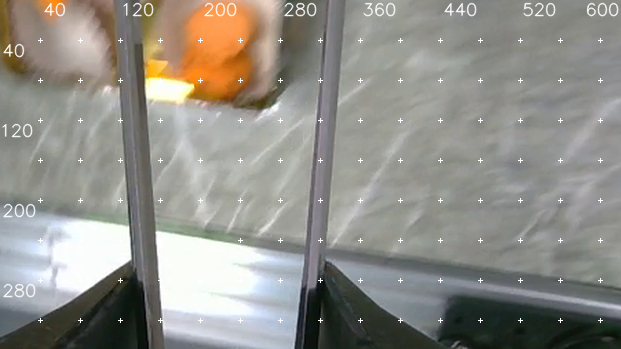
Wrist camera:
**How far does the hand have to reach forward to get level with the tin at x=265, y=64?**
18.6 cm

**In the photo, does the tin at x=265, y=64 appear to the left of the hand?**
no

